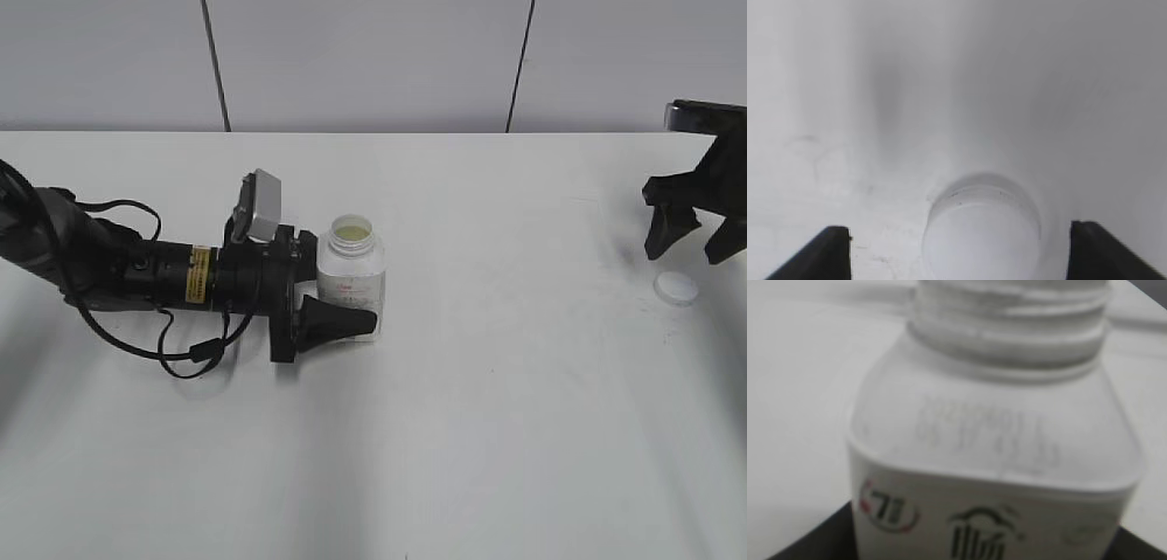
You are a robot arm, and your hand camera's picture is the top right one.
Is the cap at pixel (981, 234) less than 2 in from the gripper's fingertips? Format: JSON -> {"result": true}
